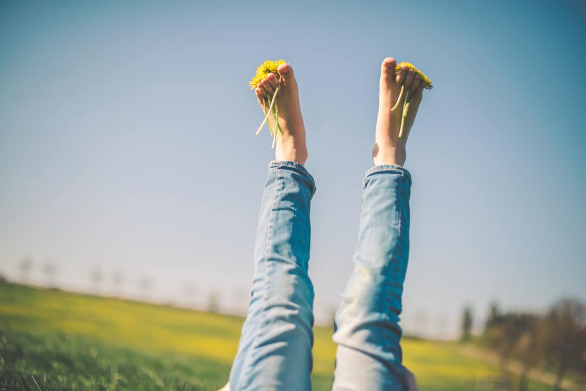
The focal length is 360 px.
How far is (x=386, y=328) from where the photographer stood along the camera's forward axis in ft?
3.30

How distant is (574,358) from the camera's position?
48.5 feet

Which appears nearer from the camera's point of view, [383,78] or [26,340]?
[383,78]

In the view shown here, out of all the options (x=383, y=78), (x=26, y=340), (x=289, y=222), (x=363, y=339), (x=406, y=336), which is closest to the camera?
(x=363, y=339)

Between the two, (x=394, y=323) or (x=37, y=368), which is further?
(x=37, y=368)

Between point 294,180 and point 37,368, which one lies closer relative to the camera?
point 294,180

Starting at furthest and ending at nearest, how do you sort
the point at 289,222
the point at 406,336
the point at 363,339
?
the point at 406,336, the point at 289,222, the point at 363,339

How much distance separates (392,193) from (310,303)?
46 cm

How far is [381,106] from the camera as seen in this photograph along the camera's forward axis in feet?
5.27

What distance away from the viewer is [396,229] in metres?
1.14

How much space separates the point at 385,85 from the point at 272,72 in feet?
1.77

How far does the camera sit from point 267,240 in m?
1.17

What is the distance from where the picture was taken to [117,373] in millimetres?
1966

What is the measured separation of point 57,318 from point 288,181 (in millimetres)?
20124

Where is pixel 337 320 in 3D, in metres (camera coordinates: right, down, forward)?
(0.14, 0.38, 1.09)

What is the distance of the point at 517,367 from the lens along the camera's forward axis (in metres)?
20.4

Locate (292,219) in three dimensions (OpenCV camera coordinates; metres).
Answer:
(0.00, 0.08, 1.21)

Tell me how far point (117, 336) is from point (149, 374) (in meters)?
17.1

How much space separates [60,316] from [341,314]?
20815 millimetres

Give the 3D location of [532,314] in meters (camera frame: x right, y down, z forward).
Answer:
(12.59, 6.26, 18.77)

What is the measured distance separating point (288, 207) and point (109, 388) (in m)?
1.23

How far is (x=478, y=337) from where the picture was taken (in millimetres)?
33000

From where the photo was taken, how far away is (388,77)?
1.61 metres
